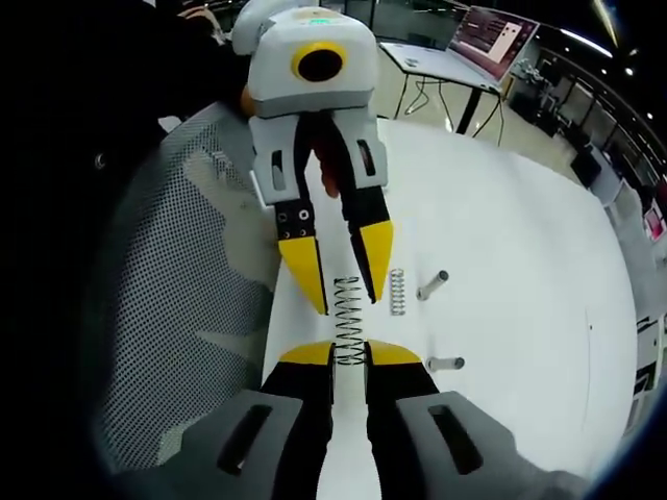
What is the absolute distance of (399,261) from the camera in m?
0.27

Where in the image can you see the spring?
(349, 318)

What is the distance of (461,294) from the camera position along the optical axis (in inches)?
9.61

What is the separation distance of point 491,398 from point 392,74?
3.72 m

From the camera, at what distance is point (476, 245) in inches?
11.09

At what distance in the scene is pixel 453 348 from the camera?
0.688ft

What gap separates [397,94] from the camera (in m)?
2.10

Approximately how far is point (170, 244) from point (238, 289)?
95 millimetres

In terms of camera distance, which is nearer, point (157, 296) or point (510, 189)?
point (157, 296)

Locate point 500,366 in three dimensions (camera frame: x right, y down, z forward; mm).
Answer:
(200, 150, 193)

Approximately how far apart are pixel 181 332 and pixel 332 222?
0.22m

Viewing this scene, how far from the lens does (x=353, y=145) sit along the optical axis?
0.402ft

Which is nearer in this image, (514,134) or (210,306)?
(210,306)

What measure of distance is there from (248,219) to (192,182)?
8.9cm

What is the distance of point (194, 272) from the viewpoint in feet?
0.58

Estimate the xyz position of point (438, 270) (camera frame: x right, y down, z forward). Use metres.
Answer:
(0.122, 0.030, 0.260)

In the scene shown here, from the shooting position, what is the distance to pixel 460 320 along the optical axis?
22.7cm

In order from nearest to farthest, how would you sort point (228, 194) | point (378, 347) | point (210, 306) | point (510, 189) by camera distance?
point (378, 347) < point (210, 306) < point (228, 194) < point (510, 189)
